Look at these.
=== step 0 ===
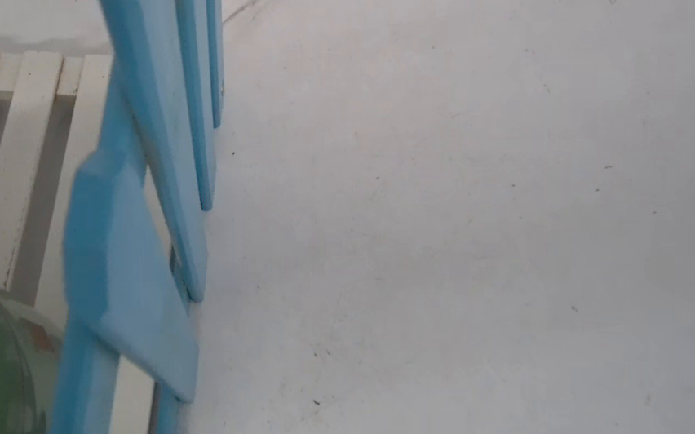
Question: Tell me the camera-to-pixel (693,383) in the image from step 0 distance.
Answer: approx. 25.7 cm

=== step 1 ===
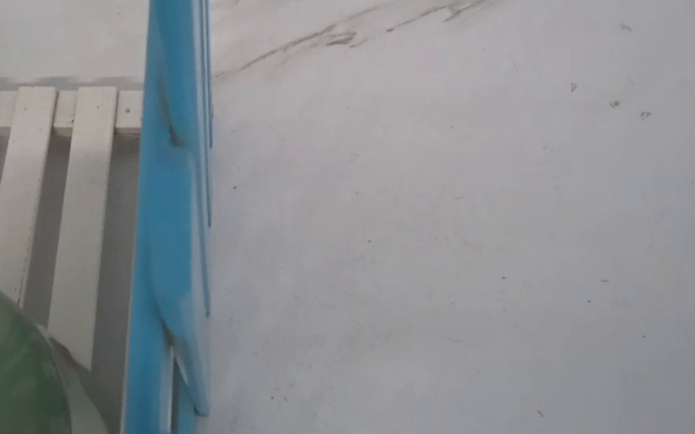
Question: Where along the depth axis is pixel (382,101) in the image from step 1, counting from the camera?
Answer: approx. 28.7 cm

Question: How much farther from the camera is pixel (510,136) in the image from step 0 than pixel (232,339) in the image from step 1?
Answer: 5.2 cm

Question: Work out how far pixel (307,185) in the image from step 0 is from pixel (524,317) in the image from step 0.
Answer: approx. 9.6 cm

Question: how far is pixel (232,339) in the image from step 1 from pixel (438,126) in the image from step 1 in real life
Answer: approx. 13.8 cm

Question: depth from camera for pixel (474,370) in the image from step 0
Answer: approx. 23.9 cm

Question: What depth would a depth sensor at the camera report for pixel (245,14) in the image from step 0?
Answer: approx. 27.3 cm

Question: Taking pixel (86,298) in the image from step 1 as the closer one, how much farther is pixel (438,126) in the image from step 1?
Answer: approx. 8.2 cm

